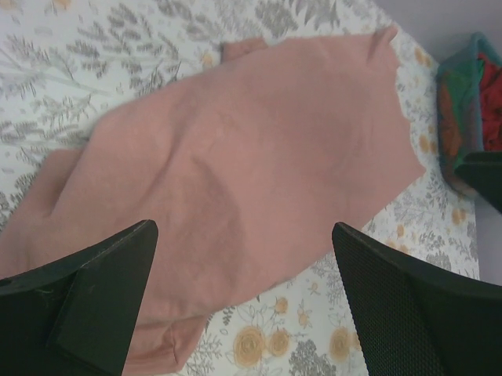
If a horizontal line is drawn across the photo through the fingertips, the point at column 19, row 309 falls below it.
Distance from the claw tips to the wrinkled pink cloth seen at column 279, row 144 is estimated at 205 millimeters.
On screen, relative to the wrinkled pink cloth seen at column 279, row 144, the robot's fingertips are lower.
